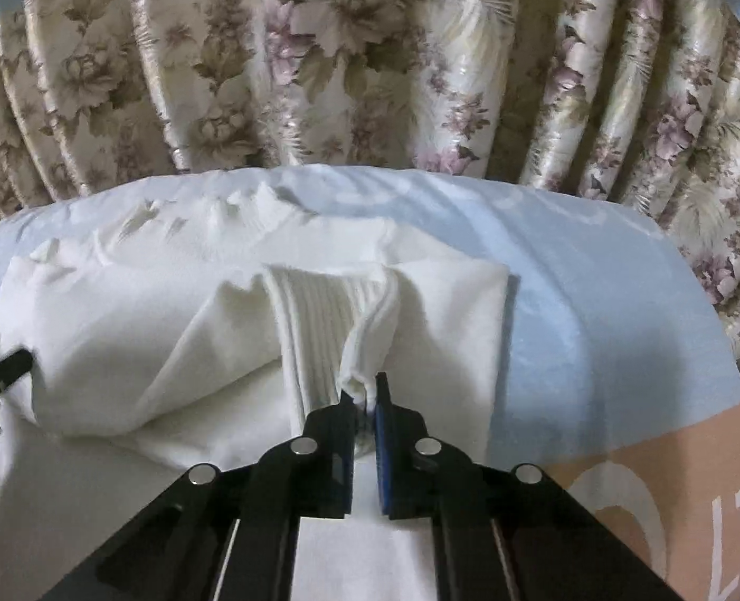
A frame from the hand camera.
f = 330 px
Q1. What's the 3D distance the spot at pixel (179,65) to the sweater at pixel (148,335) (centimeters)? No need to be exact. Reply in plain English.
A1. The sweater at pixel (148,335) lies at a distance from the spot at pixel (179,65) of about 43 centimeters.

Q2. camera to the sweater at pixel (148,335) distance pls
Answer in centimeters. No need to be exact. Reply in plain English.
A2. The sweater at pixel (148,335) is at a depth of 15 centimeters.

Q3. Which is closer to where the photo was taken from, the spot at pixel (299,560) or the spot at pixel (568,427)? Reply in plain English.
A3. Looking at the spot at pixel (299,560) and the spot at pixel (568,427), what sits nearer the lens is the spot at pixel (299,560).

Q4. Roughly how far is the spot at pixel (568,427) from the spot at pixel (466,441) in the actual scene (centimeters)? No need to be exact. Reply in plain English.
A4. The spot at pixel (568,427) and the spot at pixel (466,441) are 6 centimeters apart.

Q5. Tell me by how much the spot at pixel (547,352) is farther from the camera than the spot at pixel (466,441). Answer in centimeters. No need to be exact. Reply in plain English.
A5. The spot at pixel (547,352) is farther from the camera than the spot at pixel (466,441) by 3 centimeters.

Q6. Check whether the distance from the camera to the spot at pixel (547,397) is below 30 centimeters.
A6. yep

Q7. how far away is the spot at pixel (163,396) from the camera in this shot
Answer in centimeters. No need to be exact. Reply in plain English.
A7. From the look of it, the spot at pixel (163,396) is 12 centimeters from the camera.

